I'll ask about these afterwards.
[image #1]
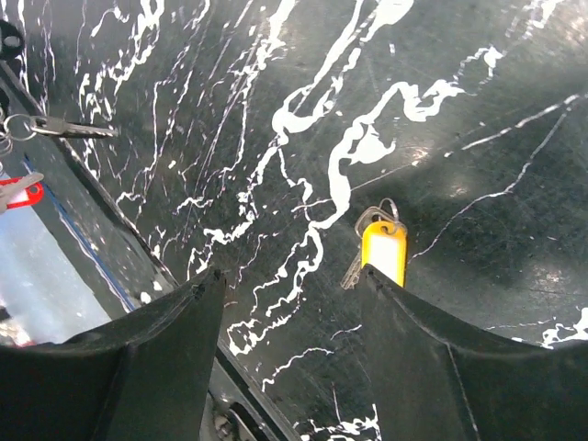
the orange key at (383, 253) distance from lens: 17.8 cm
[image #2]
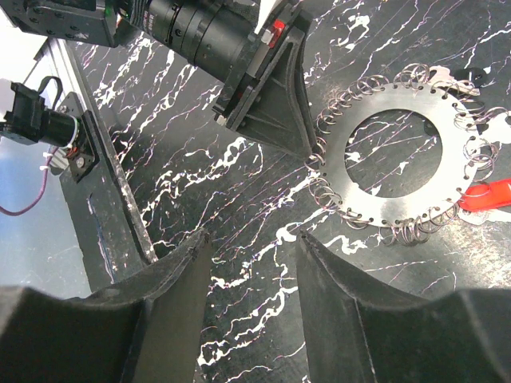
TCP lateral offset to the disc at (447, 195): Right 16.7 cm
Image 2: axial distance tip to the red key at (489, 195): 8.2 cm
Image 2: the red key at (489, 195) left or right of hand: Right
